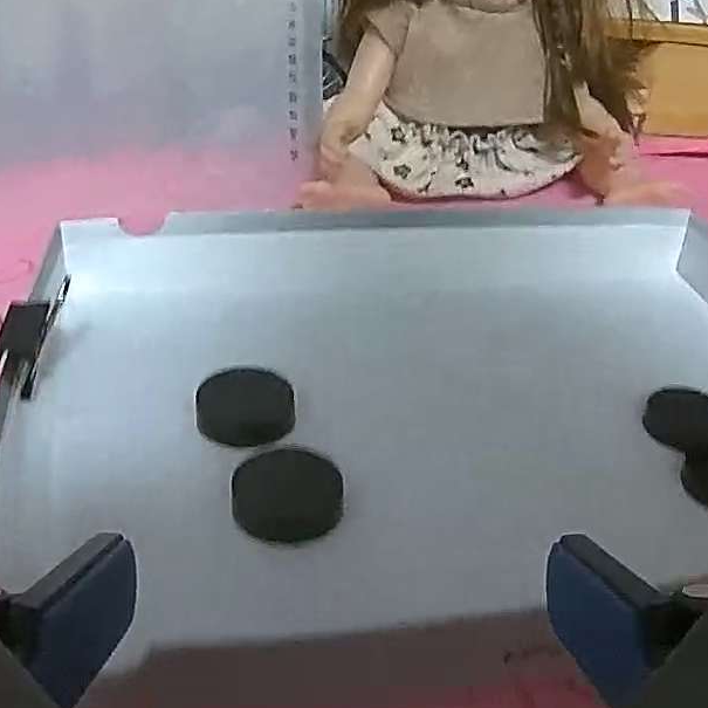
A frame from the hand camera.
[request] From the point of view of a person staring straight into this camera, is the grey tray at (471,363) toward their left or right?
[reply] left
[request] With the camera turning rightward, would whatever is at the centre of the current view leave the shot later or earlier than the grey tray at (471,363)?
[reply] earlier
